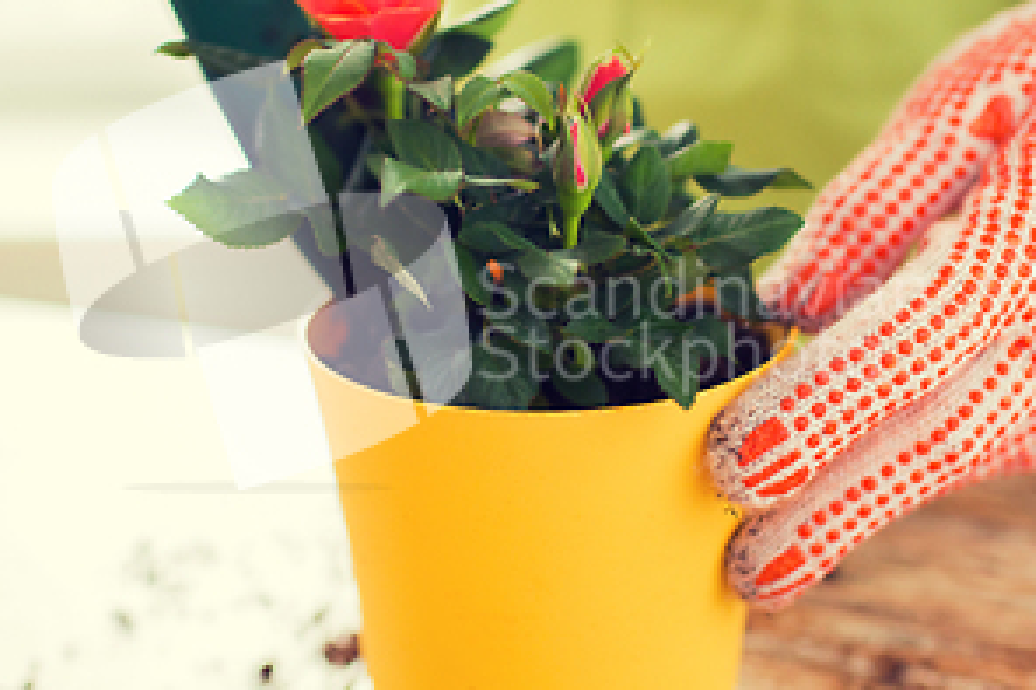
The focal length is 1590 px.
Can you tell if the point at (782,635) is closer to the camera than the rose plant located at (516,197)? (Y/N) N.
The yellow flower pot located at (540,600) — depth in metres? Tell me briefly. Roughly 0.436 m.
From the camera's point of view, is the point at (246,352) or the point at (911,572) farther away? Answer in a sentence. The point at (911,572) is deeper.
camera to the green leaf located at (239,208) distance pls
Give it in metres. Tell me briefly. 0.406 m, roughly.
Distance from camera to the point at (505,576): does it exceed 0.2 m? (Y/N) Y.
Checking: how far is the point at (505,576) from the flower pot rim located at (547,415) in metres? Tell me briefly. About 0.053 m apart.
